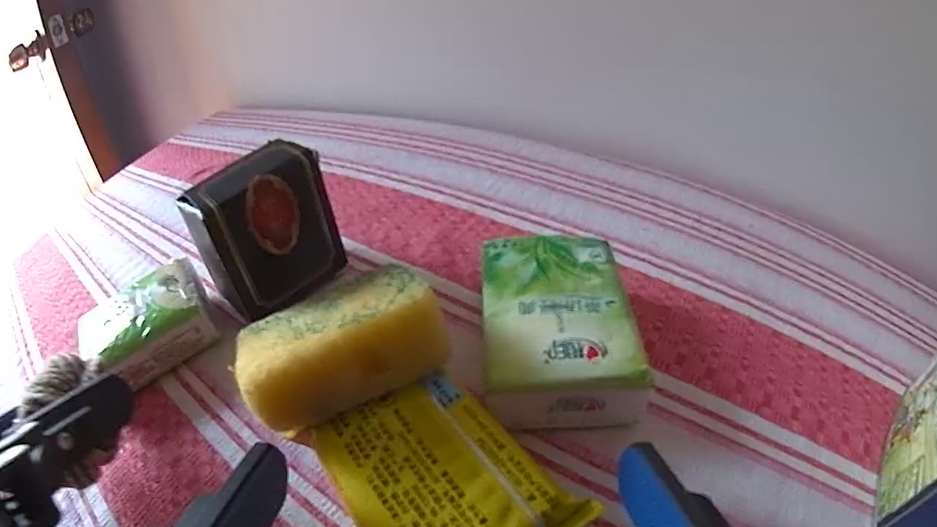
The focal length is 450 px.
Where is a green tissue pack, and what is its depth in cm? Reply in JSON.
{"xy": [557, 338], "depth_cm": 13.7}
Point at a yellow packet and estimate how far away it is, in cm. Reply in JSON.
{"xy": [457, 486], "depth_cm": 11.4}
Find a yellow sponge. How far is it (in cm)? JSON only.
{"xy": [347, 353], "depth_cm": 12.4}
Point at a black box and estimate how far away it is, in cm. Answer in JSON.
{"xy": [262, 227], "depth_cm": 16.7}
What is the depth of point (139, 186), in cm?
33.7
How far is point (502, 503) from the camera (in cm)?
11.0
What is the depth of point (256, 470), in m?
0.090
